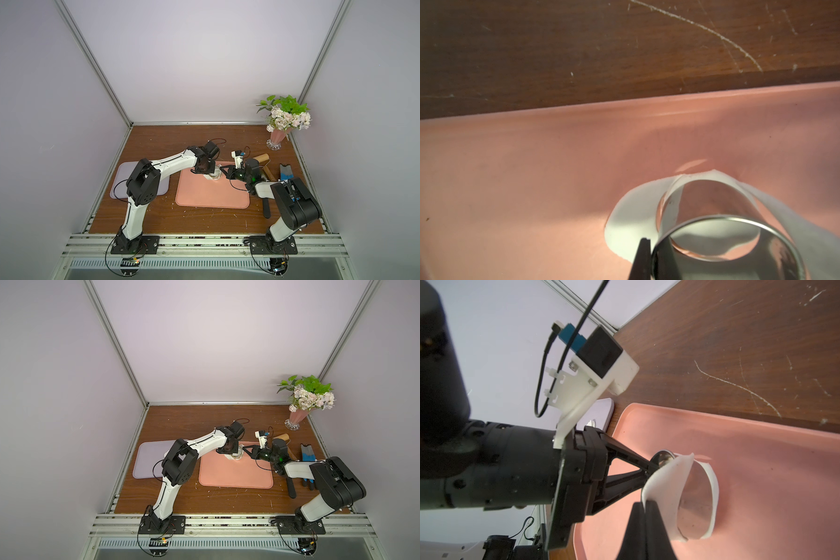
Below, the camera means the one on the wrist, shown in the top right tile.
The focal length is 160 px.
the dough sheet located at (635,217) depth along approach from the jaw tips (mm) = 19
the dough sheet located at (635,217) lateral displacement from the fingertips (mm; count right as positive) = -7
